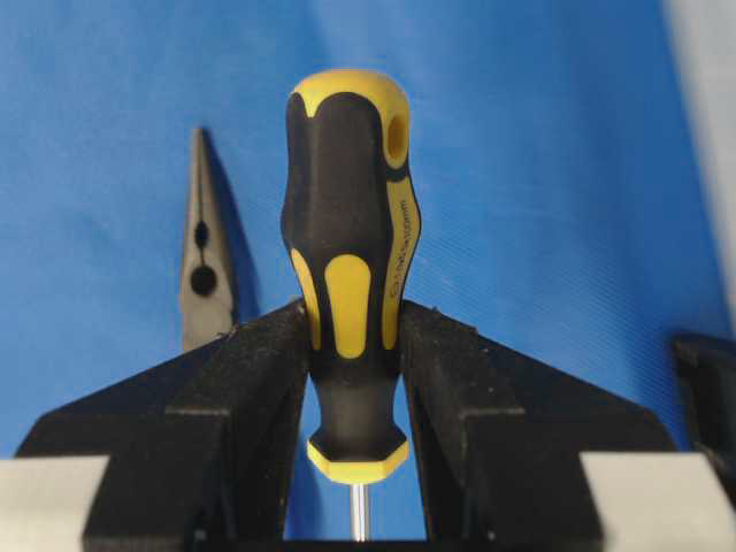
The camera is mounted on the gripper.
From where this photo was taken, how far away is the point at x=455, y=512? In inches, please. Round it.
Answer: 4 inches
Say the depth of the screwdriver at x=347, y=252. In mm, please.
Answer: 122 millimetres
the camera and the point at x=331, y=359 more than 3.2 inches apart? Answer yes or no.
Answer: yes
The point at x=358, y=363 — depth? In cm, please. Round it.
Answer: 13 centimetres
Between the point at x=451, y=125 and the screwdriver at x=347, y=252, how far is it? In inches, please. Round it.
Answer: 5 inches
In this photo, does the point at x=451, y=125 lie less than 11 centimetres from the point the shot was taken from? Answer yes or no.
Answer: no
